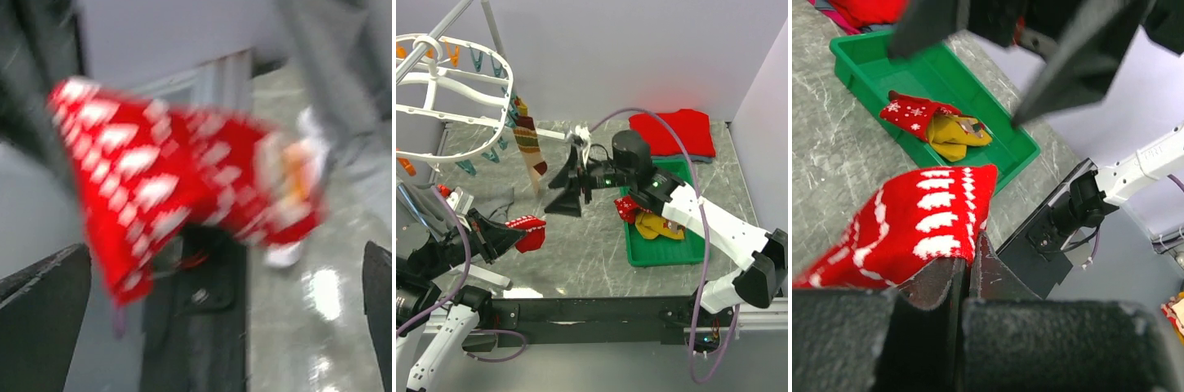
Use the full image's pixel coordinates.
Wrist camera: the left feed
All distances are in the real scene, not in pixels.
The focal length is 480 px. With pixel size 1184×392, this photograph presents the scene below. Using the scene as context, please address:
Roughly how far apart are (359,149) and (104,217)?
402 mm

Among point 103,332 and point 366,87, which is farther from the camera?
point 103,332

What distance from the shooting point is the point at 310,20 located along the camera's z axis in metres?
0.40

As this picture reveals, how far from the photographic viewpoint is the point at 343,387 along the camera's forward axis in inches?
16.63

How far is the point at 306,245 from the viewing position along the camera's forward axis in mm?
511

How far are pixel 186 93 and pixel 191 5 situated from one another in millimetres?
128

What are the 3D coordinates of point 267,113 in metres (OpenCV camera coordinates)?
(0.096, -0.111, 0.638)

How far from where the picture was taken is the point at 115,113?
196 millimetres

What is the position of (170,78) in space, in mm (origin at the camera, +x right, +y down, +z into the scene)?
(-38, -185, 766)

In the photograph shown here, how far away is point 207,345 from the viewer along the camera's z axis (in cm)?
50.4

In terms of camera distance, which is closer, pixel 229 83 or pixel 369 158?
pixel 369 158

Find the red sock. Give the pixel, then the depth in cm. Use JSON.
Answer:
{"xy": [165, 185], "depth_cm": 18.4}

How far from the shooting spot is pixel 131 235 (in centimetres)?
18.1

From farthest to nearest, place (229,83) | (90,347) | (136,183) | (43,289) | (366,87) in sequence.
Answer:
1. (229,83)
2. (90,347)
3. (366,87)
4. (136,183)
5. (43,289)

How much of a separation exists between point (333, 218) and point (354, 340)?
133 millimetres

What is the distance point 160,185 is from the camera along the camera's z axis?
0.18 m

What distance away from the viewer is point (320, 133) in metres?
0.54

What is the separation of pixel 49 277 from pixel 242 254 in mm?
431
